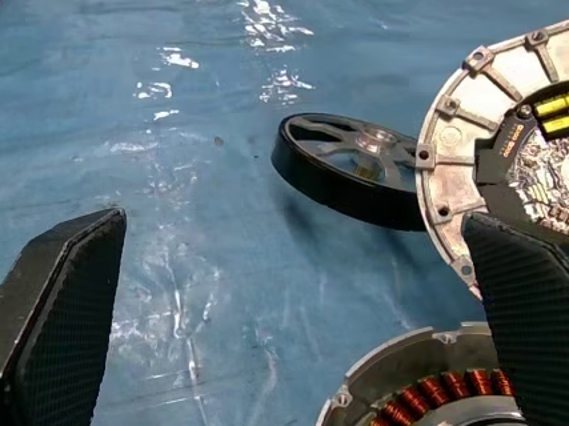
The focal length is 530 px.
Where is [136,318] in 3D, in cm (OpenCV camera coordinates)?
(-5.4, 3.9, 18.7)

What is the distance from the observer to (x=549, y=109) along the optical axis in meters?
0.153

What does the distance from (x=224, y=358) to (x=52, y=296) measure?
0.115 metres

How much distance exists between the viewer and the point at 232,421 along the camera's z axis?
160 mm

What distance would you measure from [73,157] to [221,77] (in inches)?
5.02

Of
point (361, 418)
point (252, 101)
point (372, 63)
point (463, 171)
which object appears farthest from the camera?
point (372, 63)

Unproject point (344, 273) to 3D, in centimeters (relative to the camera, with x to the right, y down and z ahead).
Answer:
(2.3, 2.4, 20.8)

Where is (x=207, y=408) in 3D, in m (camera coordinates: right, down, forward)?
(-0.024, 0.060, 0.162)

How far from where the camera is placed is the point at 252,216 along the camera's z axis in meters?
0.236

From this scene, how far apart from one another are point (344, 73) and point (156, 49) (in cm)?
14.8

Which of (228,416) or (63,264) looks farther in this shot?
(228,416)

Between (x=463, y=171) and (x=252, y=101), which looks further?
(x=252, y=101)

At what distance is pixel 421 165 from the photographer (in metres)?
0.154

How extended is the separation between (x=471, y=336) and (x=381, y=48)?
0.309 meters

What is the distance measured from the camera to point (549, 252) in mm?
81

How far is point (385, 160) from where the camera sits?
213 mm

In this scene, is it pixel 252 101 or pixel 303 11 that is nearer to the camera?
pixel 252 101

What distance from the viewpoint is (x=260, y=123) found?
11.99 inches

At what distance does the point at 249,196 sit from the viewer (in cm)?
24.8

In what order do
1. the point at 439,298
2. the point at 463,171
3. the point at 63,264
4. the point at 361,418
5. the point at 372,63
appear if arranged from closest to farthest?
the point at 63,264 < the point at 361,418 < the point at 463,171 < the point at 439,298 < the point at 372,63

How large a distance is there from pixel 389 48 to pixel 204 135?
0.190 metres

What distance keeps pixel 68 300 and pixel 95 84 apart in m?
0.308

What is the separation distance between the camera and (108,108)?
0.318 m
